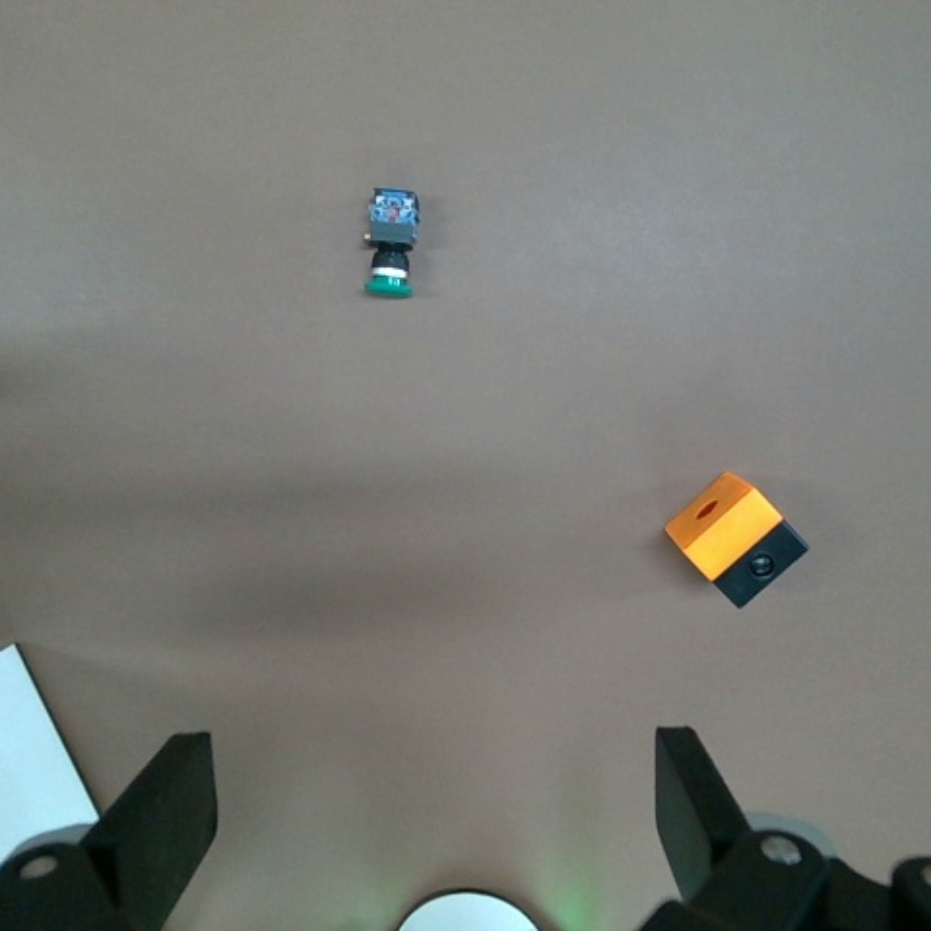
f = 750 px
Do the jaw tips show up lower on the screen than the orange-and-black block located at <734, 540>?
Yes.
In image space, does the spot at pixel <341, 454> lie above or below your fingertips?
In the image, the spot at pixel <341, 454> is above the fingertips.
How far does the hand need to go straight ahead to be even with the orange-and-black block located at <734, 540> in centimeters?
The forward distance from the fingertips along the gripper's axis to the orange-and-black block located at <734, 540> is 39.4 cm.
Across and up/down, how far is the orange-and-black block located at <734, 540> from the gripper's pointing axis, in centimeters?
To center the orange-and-black block located at <734, 540> on the tool axis, the gripper moves 20.1 cm right and 4.0 cm down.
